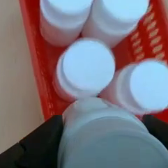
Are the camera and the white pill bottle @ (111, 157) more than 1.8 in apart?
Answer:
yes
At what distance from the camera does point (49, 157) appear? Answer in a sentence.
Answer:
It's about 2.9 in away.
If I'm looking through this camera, how far away is point (73, 75)? Tell me briefly.
Answer:
Maybe 6.1 in.
Using depth, how far is the white pill bottle @ (111, 157) from point (118, 136)? Tell me briefly.
Answer:
0.3 in or so.
please estimate depth for point (132, 40)
Tell me briefly.
Answer:
Somewhere near 8.8 in.
Which is farther away in this picture, point (3, 72) or point (134, 119)? Answer in a sentence.
Answer:
I'd go with point (3, 72).
Camera distance of point (85, 139)? Tell me briefly.
Answer:
Depth: 2.8 in.
What's the camera depth reading for point (118, 136)? Tell me briefly.
Answer:
Maybe 2.8 in.
